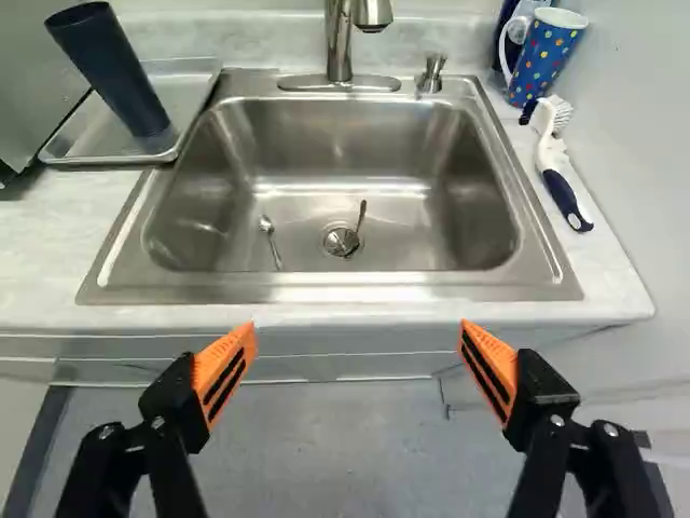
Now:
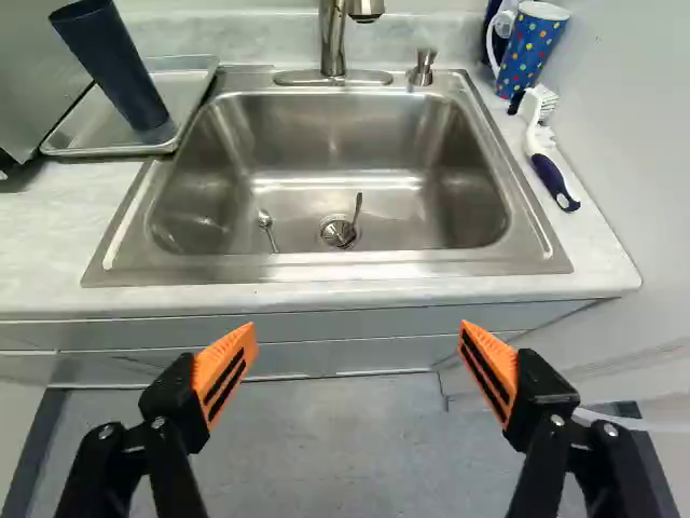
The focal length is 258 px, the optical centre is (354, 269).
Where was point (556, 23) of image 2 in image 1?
[574, 31]
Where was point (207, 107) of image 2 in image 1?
[209, 113]
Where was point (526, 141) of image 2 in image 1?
[538, 155]
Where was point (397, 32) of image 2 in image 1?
[406, 36]
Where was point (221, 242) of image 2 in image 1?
[222, 250]
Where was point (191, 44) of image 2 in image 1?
[194, 46]
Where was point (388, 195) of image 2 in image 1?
[393, 203]
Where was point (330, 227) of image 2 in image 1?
[333, 235]
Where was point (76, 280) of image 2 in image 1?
[71, 296]
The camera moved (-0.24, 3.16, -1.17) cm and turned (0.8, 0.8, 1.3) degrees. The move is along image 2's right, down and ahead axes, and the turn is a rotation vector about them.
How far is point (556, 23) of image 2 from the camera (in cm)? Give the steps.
Match in image 1: (574, 31)
Lens distortion: too large to triangulate
Estimated depth ≈ 41.8 cm
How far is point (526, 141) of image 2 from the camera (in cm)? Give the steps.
Match in image 1: (538, 155)
Lens distortion: small
Without the rotation = (538, 155) rotated by (-0.8, -0.8, -1.3) degrees = (529, 156)
Shift in y = 156 - 141 = 15 px
Pixels from centre = 156 - 269 = -113 px
Depth = (focal length · move down - pixels from centre · move ahead) / shift = (258 · 3.16 - (-113) · (-1.17)) / 15 = (815.28 - 132.21) / 15 = 683.07 / 15 = 45.5 cm
